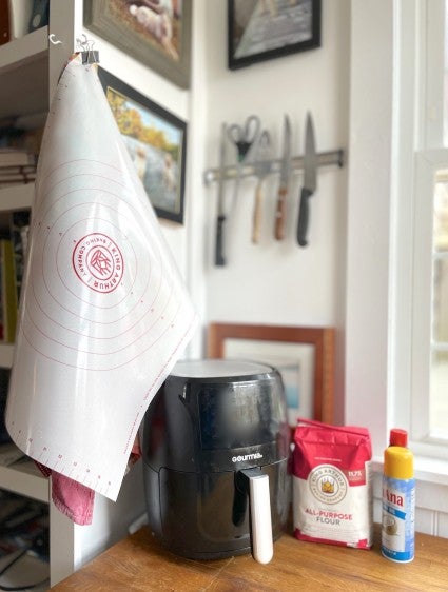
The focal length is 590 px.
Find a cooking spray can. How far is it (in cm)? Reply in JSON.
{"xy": [398, 499], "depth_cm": 91.2}
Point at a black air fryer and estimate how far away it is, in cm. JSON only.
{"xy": [217, 459], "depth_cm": 87.7}
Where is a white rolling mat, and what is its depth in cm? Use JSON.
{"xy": [92, 297], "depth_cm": 84.0}
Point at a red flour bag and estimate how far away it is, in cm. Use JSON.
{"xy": [332, 485], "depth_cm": 95.2}
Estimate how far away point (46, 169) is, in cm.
87.6
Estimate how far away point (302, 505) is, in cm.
97.4
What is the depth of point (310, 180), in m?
1.14
